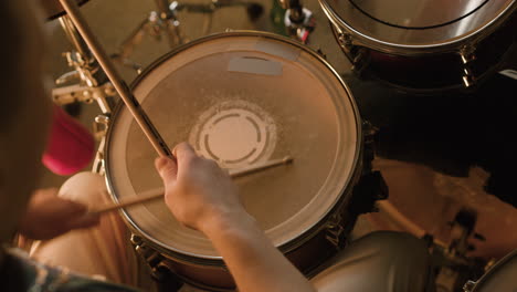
[request] Would a 80 cm slot accommodate the drum hoop at column 303, row 233 widthwise? Reply YES or NO.
[reply] YES.
[request] Would a 17 cm slot accommodate the snare drum at column 238, row 134 widthwise? Reply YES or NO.
[reply] NO.
[request] Any idea how wide the wooden drumstick at column 160, row 189 is? In centimeters, please. Digits only.
[reply] 1.2
